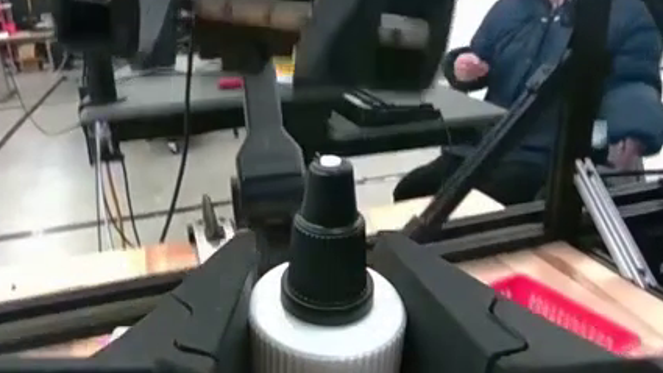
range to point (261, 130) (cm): 51.6
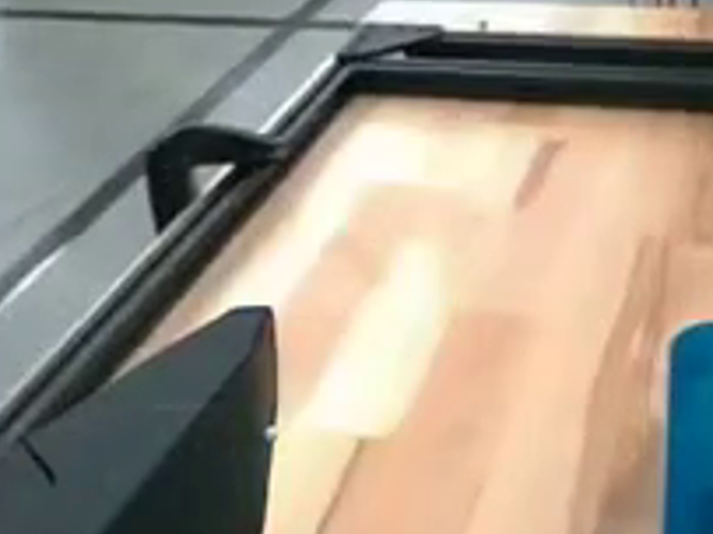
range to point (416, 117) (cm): 72.7
